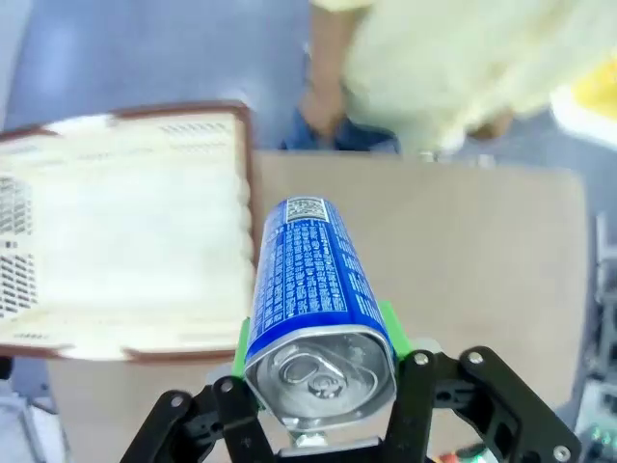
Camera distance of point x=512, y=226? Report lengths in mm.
641
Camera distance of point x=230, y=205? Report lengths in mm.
528
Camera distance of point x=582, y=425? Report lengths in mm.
1866
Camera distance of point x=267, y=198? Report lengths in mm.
538
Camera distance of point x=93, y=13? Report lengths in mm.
1232
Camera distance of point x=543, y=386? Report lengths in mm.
671
